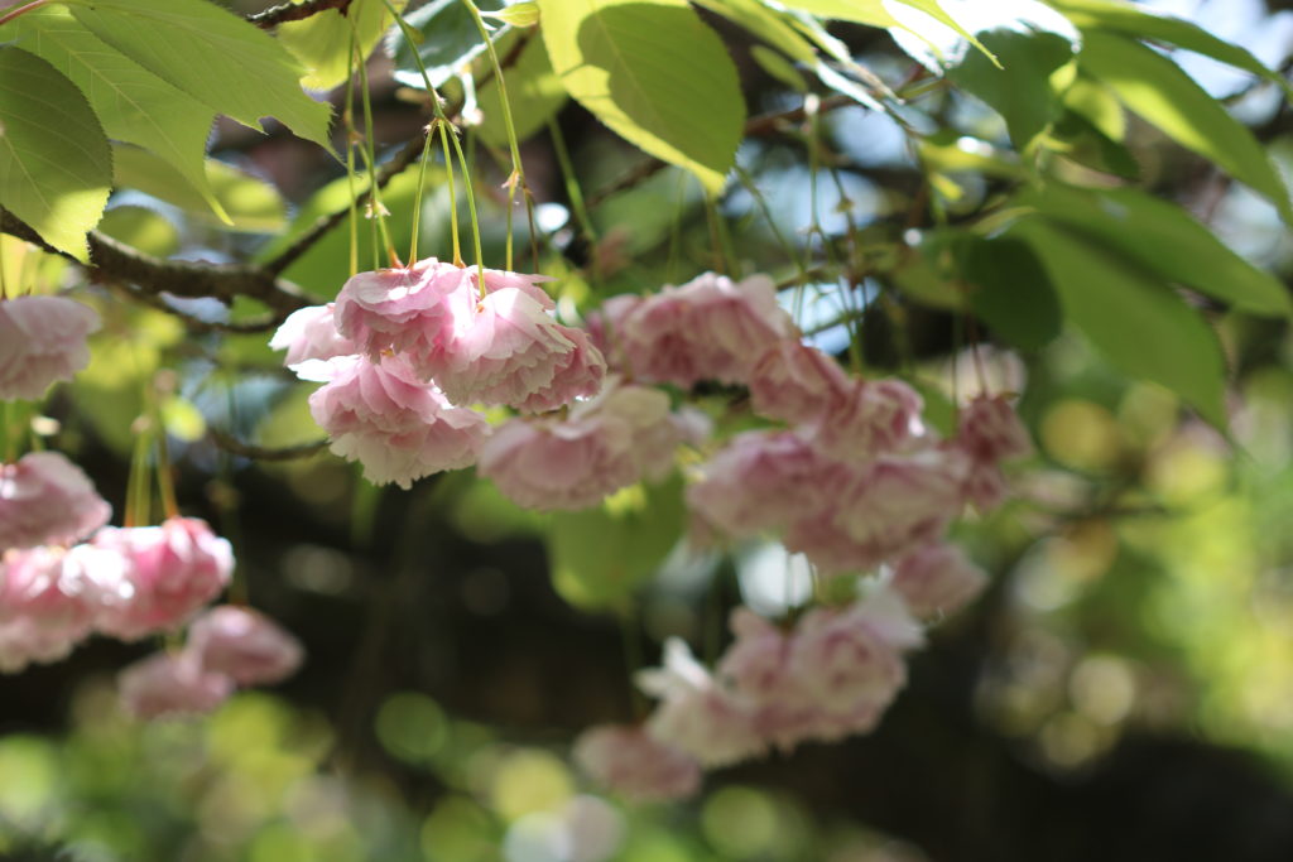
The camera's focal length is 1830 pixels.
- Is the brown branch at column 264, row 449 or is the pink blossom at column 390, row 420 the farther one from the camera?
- the brown branch
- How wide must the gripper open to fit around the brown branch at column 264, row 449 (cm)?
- 0.4 centimeters
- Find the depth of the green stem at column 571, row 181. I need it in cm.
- 50.7 centimeters
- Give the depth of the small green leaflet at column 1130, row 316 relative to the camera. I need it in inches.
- 21.6 inches
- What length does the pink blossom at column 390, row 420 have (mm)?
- 43 millimeters
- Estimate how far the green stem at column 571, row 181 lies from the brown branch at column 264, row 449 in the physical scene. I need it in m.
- 0.129 meters
